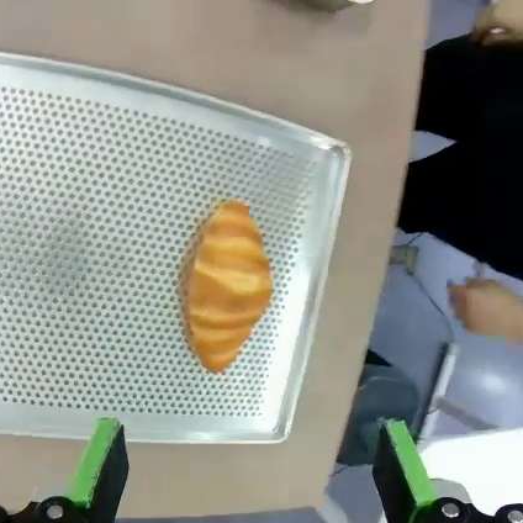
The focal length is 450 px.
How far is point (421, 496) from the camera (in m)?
0.096
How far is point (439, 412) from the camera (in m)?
1.845
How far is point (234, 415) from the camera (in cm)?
42.7
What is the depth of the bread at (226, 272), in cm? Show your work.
True span ~ 14.0 cm
Endpoints: (226, 201), (226, 369)
Apparent span = 369 - 201 = 168 px
Depth = focal length * true span / apparent span = 450 * 14.0 / 168 = 37.5 cm
